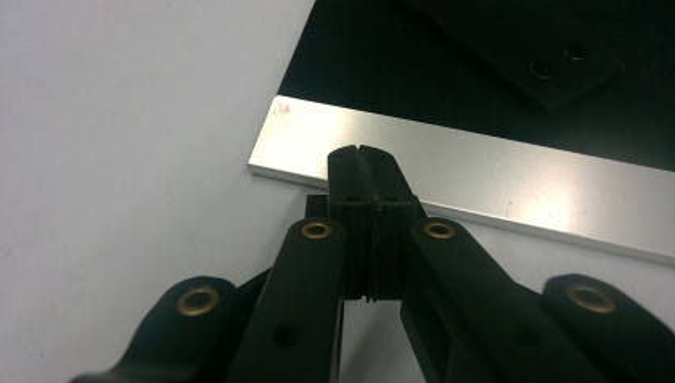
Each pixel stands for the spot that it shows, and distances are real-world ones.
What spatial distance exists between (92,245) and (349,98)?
0.094m

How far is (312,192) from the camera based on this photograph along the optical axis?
109 mm

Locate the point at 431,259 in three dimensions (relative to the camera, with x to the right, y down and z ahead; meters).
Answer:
(0.018, 0.013, 0.066)

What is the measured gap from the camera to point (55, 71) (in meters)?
0.134

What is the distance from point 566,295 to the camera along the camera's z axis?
60 millimetres

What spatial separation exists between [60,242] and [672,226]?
7.37 inches

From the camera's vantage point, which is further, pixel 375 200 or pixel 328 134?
pixel 328 134

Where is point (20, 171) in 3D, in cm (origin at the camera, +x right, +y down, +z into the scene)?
(-10.7, -0.7, 11.6)

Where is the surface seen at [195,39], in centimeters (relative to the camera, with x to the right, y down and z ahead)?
(-5.8, -6.2, 14.1)

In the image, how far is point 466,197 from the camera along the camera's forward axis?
100 mm

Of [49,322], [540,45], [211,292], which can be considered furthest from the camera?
[540,45]

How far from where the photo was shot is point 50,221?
0.108 metres

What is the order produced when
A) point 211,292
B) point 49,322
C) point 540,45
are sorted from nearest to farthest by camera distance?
1. point 211,292
2. point 49,322
3. point 540,45

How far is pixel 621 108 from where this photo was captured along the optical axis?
0.370 ft

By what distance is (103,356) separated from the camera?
93 mm

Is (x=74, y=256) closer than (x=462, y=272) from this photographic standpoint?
No

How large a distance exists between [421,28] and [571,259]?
0.315 feet

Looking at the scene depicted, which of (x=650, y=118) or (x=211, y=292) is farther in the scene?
(x=650, y=118)

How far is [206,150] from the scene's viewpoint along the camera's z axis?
119 millimetres

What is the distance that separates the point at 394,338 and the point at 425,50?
9.9cm

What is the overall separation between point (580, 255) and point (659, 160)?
0.136ft

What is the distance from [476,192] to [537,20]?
0.080m

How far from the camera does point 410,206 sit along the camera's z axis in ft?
0.254
